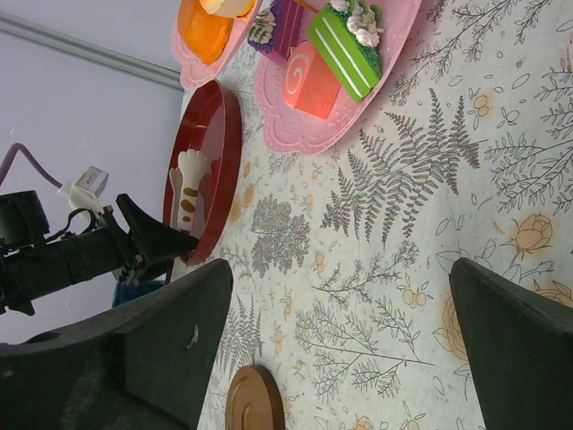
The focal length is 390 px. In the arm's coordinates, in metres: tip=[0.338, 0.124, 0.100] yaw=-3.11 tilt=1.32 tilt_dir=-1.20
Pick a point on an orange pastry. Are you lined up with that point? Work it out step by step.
Orange pastry: at (203, 27)
Where the gripper would land if it went straight down: (486, 283)
Offset right in the picture ≈ -0.132 m
Offset up in the picture ≈ 0.194 m
Picture right, in the arm's axes = (cos(yaw), sin(yaw)) = (cos(-3.11), sin(-3.11)) = (-1.000, -0.032)
Picture up, in the arm's axes = (-sin(yaw), cos(yaw)) = (0.032, -1.000)
Move = offset right · picture right + offset up · picture up = -0.132 · (-1.000, -0.032) + 0.194 · (0.032, -1.000) = (0.138, -0.190) m
Goal = tip + move = (0.338, 0.124) + (0.138, -0.190) = (0.476, -0.066) m
Length of the move = √(0.138² + (-0.190)²) = 0.235 m
Lined up (within 0.02 m)? 0.235 ≥ 0.02, so no
